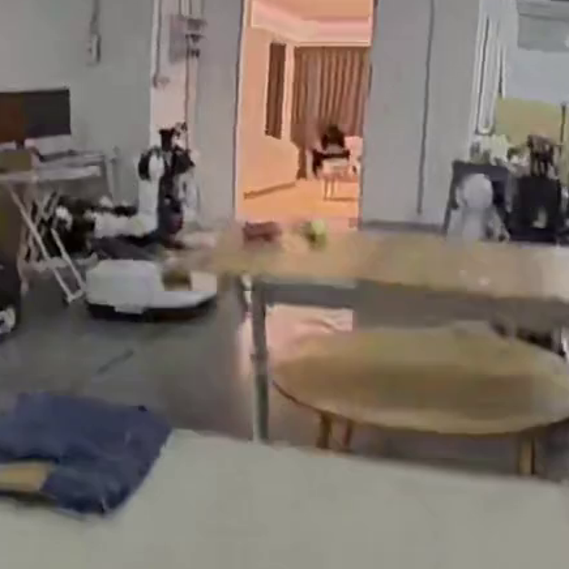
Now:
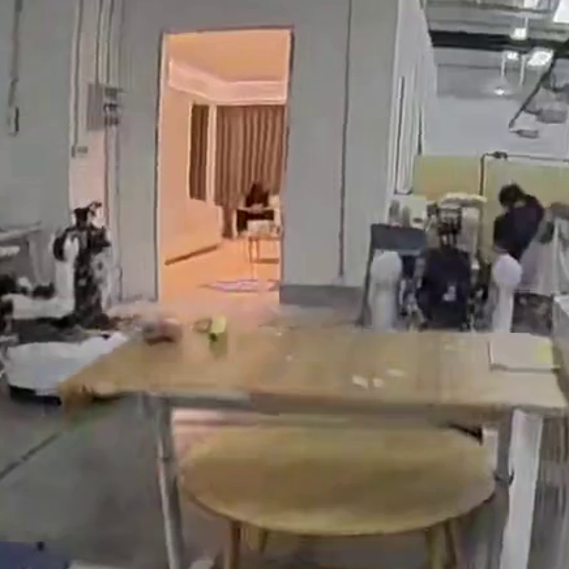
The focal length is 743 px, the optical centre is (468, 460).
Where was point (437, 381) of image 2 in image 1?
[540, 283]
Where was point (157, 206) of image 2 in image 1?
[235, 140]
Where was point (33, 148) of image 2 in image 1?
[113, 77]
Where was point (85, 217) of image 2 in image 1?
[170, 138]
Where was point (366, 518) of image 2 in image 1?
[459, 420]
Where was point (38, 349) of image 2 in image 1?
[118, 266]
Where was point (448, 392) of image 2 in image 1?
[552, 291]
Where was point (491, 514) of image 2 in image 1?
out of view
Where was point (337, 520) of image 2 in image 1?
[430, 419]
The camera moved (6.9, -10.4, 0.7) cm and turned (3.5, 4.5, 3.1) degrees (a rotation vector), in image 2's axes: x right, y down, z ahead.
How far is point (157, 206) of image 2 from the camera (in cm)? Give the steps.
Match in image 1: (235, 140)
Lens distortion: too large to triangulate
Depth ≈ 565.8 cm
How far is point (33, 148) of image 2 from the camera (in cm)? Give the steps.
Match in image 1: (113, 77)
Lens distortion: too large to triangulate
Depth ≈ 473.5 cm
